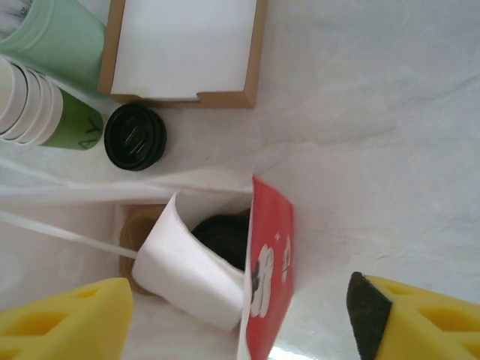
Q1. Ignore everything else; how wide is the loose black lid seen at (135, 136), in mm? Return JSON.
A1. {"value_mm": 89}

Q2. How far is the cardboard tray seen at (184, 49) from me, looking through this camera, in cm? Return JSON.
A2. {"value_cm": 37.3}

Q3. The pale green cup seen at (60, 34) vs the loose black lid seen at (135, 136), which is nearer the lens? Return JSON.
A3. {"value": "pale green cup"}

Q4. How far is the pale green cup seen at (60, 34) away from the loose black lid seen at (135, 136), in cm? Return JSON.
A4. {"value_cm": 14.5}

